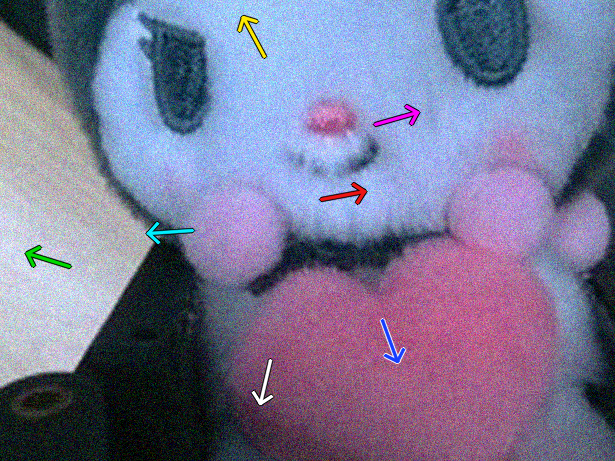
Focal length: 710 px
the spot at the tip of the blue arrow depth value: 7.2 cm
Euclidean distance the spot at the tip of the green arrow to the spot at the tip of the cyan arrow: 4.5 cm
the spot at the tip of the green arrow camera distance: 26.0 cm
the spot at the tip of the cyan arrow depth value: 25.8 cm
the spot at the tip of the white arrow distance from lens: 7.5 cm
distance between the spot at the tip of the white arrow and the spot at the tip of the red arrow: 2.5 cm
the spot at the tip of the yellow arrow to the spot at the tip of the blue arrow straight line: 3.9 cm
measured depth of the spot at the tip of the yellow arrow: 7.4 cm
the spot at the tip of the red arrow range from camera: 7.6 cm
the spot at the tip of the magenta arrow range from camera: 7.4 cm
